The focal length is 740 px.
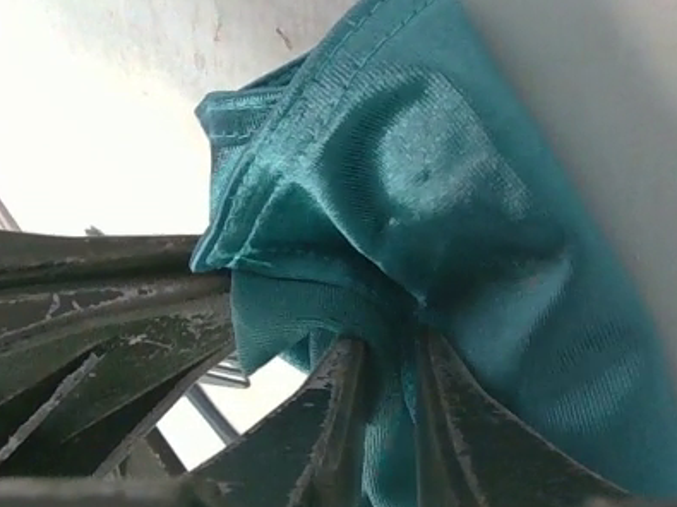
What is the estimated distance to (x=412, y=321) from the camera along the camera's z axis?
13.4 centimetres

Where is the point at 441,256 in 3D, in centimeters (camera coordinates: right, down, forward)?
(1.7, 0.0, 12.0)

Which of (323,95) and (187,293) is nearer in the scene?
(323,95)

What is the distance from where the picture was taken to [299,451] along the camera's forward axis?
0.283 feet

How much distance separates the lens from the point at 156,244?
149 mm

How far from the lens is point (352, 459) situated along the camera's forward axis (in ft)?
0.329

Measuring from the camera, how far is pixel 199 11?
0.685ft

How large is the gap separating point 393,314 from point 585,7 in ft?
0.204

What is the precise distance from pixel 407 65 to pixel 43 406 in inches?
3.83

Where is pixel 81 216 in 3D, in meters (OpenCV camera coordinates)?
(-0.137, -0.020, 0.410)

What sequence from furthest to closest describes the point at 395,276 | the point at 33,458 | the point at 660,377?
1. the point at 33,458
2. the point at 395,276
3. the point at 660,377

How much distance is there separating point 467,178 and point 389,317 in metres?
0.036

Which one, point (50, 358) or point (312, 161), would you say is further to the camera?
point (50, 358)

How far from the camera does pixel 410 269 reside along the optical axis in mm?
125

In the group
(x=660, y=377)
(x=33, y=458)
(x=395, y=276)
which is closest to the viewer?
(x=660, y=377)

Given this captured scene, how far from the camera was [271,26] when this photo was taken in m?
0.178

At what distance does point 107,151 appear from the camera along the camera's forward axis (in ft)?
1.079

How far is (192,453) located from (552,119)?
0.297 meters

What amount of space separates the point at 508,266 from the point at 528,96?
0.027 meters

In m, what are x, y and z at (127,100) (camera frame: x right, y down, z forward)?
(-0.078, -0.057, 0.284)

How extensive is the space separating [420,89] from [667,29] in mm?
35

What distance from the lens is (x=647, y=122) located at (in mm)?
98
